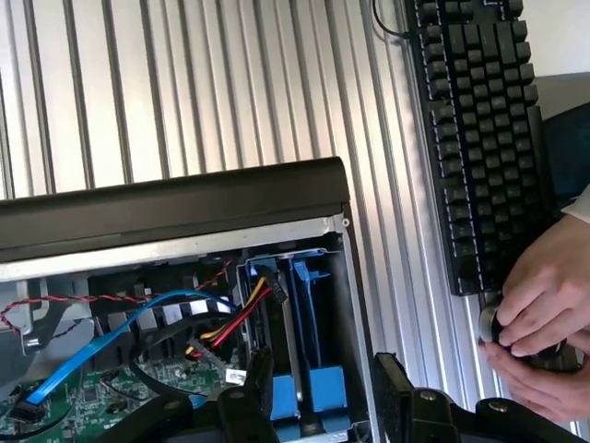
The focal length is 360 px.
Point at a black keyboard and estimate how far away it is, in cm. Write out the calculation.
Location: (470, 46)
Edge pixels: (429, 148), (542, 130)
Apparent span = sqrt((542 - 429)^2 + (148 - 130)^2) = 114 px
Physical span: about 12.0 cm
Depth = focal length * physical span / apparent span = 360 * 12.0 / 114 = 37.9 cm
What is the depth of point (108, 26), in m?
0.388
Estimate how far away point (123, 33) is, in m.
0.388
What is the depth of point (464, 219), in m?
0.372
